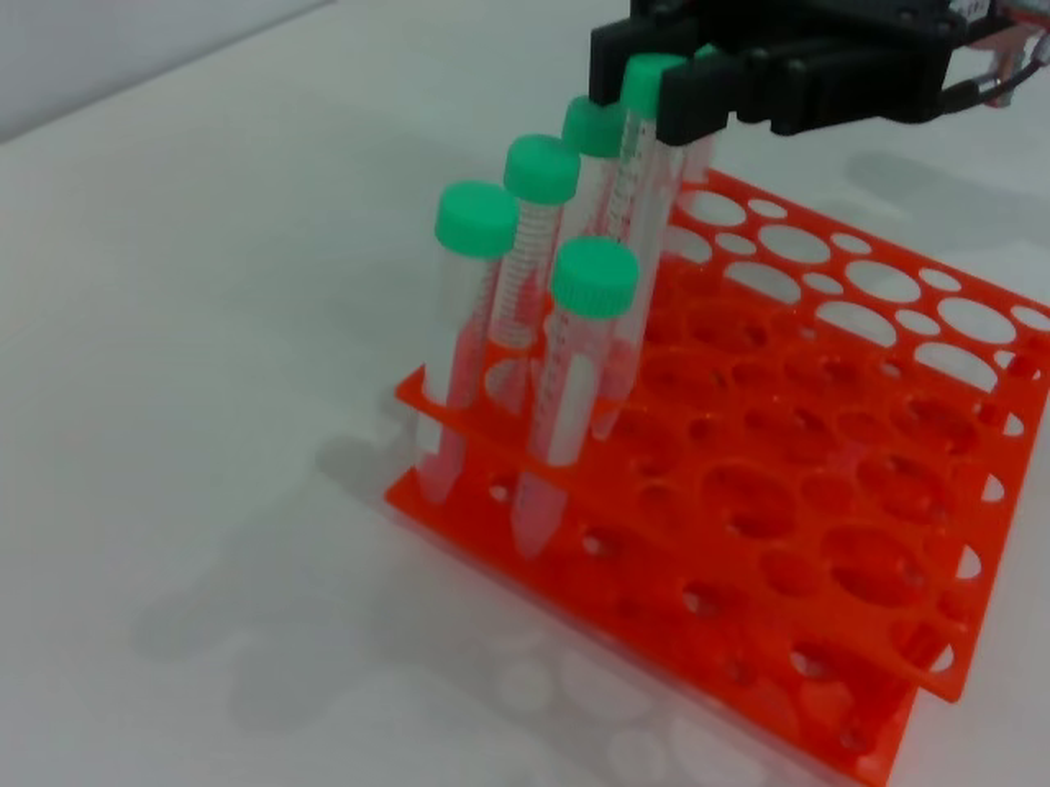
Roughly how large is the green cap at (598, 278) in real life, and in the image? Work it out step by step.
True size: about 2.0 cm
Endpoints: (555, 267), (634, 287)
Size in pixels = sqrt((634 - 555)^2 + (287 - 267)^2) = 81 px
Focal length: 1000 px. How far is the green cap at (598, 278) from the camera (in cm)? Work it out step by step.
Distance from the camera = focal length * true size / size in pixels = 1000 * 2.0 / 81 = 24.7 cm
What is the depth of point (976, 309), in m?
0.447
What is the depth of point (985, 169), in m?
0.595
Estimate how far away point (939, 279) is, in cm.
40.2
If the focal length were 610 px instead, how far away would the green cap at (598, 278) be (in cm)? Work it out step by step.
Distance from the camera = focal length * true size / size in pixels = 610 * 2.0 / 81 = 15.1 cm
